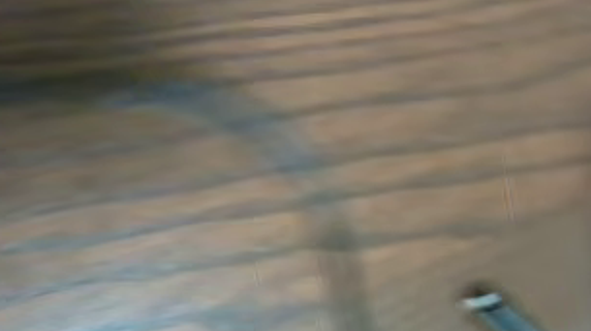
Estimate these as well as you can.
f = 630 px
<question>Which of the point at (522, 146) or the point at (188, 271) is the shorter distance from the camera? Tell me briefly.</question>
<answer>The nearer one is the point at (188, 271).</answer>
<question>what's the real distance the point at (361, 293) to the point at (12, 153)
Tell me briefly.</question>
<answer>About 11.0 cm, straight-line.</answer>
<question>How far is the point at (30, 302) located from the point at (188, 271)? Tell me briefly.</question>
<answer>That's roughly 4.1 cm.</answer>
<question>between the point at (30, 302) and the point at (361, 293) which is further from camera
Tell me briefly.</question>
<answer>The more distant is the point at (361, 293).</answer>
